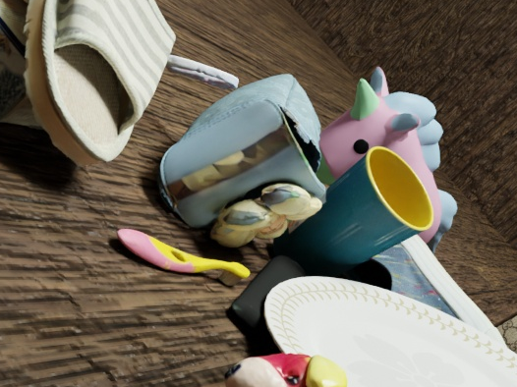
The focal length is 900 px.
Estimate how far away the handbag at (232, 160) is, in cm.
71.6
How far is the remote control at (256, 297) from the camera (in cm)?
66.2
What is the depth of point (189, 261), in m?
0.581
